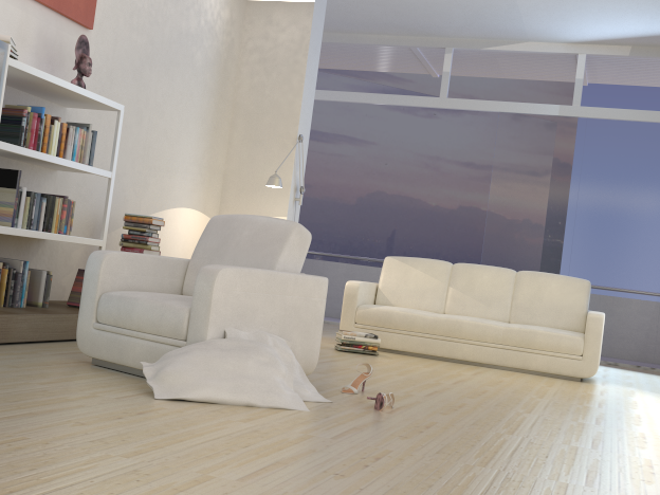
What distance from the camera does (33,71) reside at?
534cm

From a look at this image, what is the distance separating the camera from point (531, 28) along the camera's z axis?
10.4m

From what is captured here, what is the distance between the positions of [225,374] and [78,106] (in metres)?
3.08

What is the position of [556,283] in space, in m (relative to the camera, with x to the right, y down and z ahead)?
(1.98, 0.32, 8.27)

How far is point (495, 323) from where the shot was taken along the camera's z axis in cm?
783

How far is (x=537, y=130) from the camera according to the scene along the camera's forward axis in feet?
35.8

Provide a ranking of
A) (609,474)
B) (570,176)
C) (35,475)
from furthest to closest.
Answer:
(570,176) > (609,474) > (35,475)

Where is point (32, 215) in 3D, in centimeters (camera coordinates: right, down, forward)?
(-179, -19, 560)

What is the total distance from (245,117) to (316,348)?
4.74 metres

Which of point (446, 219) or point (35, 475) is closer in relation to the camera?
point (35, 475)

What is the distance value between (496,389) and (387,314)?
2079mm

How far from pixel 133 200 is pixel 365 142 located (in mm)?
9116

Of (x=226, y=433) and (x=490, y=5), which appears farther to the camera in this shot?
(x=490, y=5)

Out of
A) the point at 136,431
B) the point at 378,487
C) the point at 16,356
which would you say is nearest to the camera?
the point at 378,487

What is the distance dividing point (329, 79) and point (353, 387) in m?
11.7

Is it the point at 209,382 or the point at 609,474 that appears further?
the point at 209,382

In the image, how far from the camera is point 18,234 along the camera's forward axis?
5.39 meters

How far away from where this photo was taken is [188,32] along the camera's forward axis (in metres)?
8.11

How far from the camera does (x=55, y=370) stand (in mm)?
4257

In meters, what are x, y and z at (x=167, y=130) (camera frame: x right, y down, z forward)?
(-1.38, -1.00, 7.95)

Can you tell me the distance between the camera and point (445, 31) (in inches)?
431

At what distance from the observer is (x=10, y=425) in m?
2.91

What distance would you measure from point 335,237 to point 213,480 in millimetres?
13584
